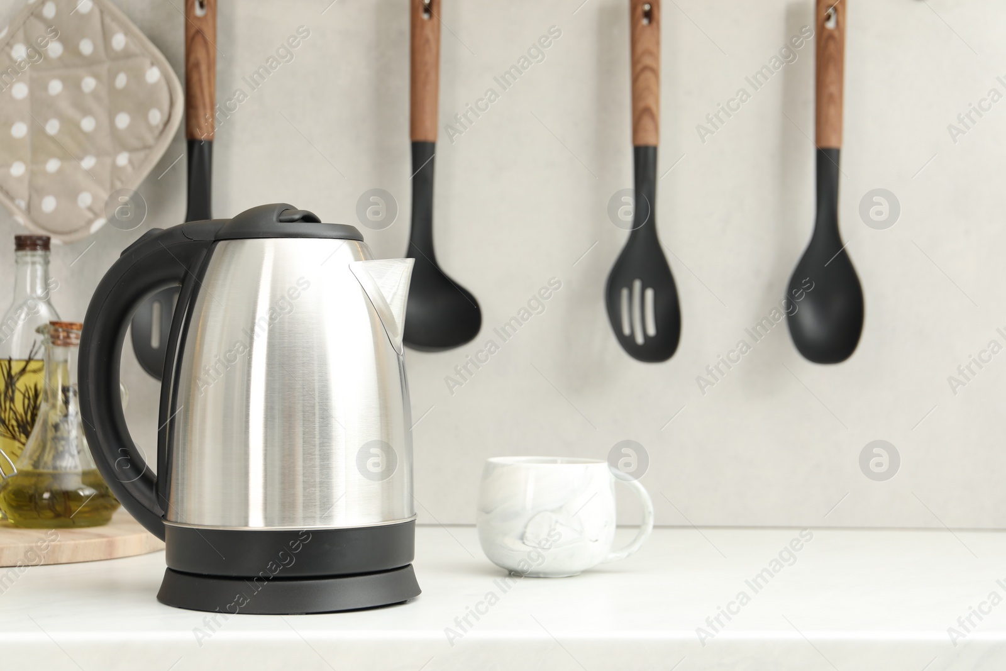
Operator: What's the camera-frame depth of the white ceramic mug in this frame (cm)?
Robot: 82.7
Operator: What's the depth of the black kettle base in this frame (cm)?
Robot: 71.9
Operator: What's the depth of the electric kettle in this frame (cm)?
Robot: 72.4
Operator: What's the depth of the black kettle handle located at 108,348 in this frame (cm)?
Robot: 76.5
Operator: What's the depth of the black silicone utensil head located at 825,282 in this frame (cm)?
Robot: 109.6
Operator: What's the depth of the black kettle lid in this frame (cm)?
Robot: 75.0
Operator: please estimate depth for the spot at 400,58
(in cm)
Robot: 112.6
